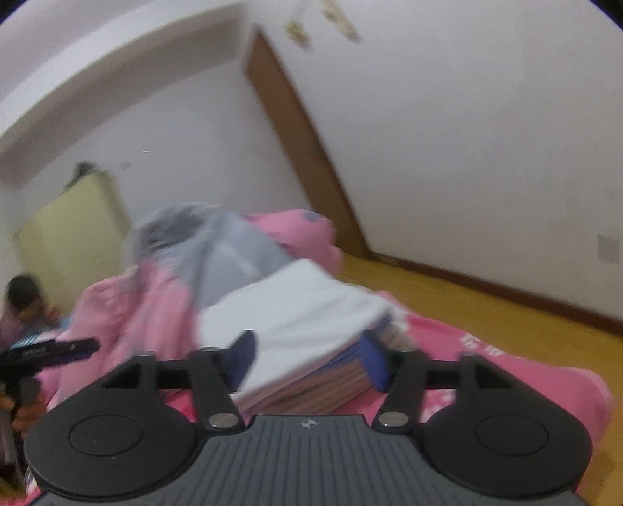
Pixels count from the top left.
Q1. the point at <461, 334> or the point at <408, 191> nearer to camera
Answer in a sentence.
A1. Checking the point at <461, 334> against the point at <408, 191>, the one with less depth is the point at <461, 334>.

Q2. the point at <308, 180> or the point at <294, 288> nearer to camera
Answer in a sentence.
A2. Checking the point at <308, 180> against the point at <294, 288>, the one with less depth is the point at <294, 288>.

Q3. the point at <148, 82> or the point at <498, 164> nearer to camera
Answer in a sentence.
A3. Checking the point at <148, 82> against the point at <498, 164>, the one with less depth is the point at <498, 164>.

